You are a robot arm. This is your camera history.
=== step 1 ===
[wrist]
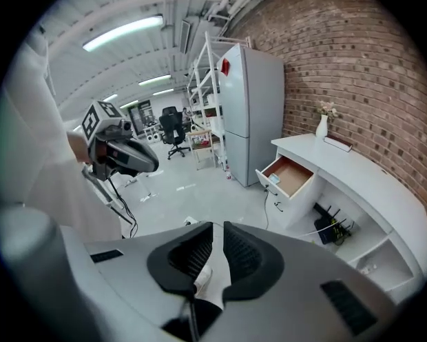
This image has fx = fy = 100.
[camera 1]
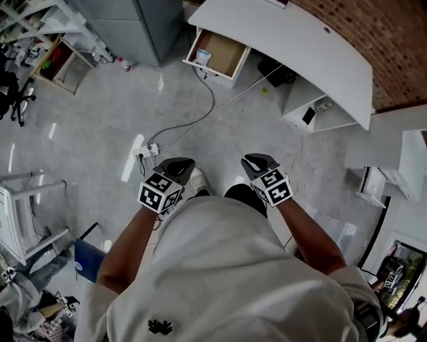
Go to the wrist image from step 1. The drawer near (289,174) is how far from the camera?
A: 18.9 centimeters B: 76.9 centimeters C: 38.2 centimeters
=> B: 76.9 centimeters
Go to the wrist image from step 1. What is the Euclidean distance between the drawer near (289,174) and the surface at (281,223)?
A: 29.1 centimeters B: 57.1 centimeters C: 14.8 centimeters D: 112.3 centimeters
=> B: 57.1 centimeters
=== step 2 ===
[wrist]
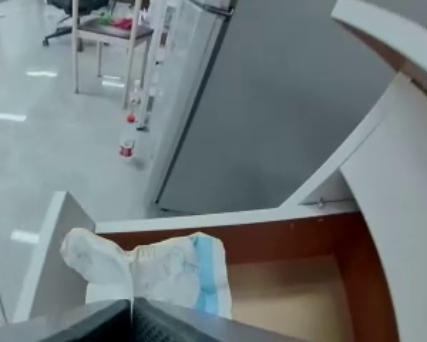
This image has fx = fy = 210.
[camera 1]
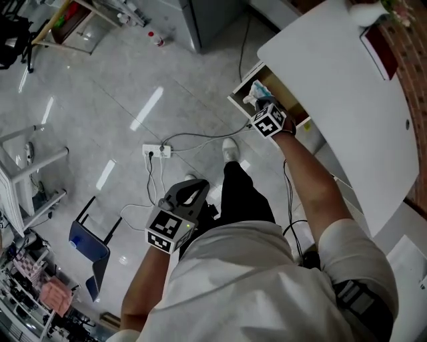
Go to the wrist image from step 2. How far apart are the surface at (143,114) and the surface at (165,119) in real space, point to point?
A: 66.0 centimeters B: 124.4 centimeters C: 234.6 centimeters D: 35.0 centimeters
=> A: 66.0 centimeters
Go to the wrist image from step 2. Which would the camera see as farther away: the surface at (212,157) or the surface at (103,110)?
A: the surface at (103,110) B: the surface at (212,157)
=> A: the surface at (103,110)
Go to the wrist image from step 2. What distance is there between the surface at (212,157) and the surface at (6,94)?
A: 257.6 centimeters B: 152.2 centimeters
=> B: 152.2 centimeters
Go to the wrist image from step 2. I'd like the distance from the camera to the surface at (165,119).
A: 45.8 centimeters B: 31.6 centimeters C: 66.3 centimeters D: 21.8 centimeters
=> C: 66.3 centimeters
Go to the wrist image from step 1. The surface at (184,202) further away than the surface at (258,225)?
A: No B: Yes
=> B: Yes
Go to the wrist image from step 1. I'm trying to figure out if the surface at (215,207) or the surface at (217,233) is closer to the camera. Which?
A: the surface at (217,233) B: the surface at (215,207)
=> A: the surface at (217,233)
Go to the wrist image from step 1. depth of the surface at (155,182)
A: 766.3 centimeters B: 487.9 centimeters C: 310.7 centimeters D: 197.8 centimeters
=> D: 197.8 centimeters
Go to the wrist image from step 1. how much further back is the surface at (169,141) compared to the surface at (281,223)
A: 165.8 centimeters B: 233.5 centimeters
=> A: 165.8 centimeters
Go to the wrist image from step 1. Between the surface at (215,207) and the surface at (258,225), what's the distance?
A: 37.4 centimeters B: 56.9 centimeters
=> B: 56.9 centimeters
